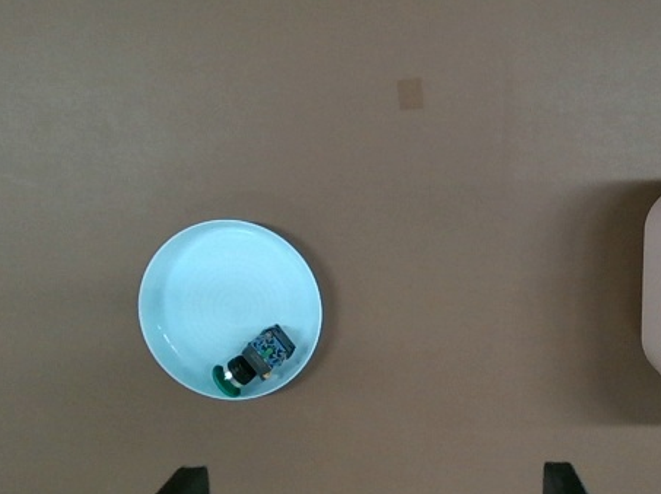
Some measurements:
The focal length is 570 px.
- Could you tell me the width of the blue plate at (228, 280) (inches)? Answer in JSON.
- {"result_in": 7.3}
